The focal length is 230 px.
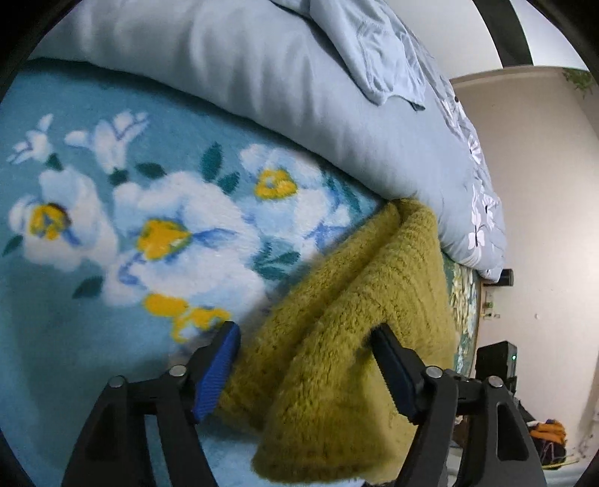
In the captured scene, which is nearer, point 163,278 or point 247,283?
point 163,278

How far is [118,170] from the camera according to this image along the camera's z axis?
78 millimetres

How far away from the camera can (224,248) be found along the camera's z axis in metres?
0.12

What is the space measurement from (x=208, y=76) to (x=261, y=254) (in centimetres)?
10.5

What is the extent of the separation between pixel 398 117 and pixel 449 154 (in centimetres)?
22.3

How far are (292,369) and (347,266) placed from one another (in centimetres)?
7.7

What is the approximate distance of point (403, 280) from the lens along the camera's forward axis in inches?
5.08

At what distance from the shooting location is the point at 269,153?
0.13m

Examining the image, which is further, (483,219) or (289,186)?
(483,219)

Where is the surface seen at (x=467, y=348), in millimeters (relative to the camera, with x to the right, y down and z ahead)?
(578, 302, 611)

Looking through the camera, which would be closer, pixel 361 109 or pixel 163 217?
pixel 163 217

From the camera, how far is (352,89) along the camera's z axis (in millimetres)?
127

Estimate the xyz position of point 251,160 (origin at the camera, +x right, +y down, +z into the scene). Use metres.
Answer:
(-0.031, -0.061, 0.126)

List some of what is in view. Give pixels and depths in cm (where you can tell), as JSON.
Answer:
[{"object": "flowered blue blanket", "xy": [94, 232]}, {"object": "light blue garment", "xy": [378, 56]}, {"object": "grey-blue duvet", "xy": [262, 86], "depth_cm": 9.5}, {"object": "mustard-yellow knit sweater", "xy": [359, 318], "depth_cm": 10.7}]

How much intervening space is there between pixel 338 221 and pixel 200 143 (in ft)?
0.37

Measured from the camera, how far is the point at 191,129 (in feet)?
0.33

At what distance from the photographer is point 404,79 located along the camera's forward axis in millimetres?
189

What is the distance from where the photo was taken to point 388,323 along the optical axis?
116mm
